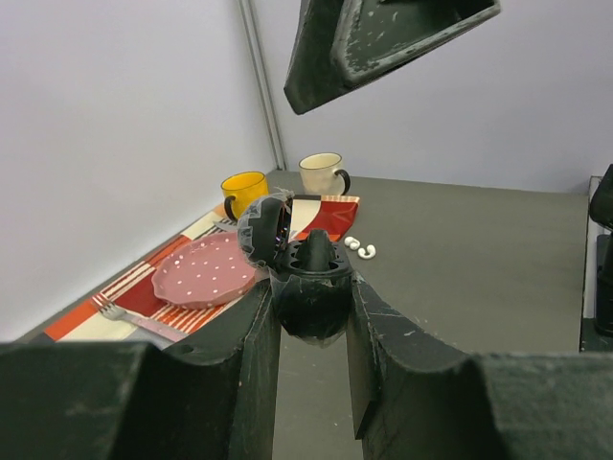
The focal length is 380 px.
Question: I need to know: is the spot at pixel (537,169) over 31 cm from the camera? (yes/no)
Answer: yes

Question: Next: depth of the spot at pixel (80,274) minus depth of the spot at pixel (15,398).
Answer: approximately 63.6 cm

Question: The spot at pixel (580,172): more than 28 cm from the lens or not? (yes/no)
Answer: yes

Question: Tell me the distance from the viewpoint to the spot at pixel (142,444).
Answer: approximately 3.7 cm

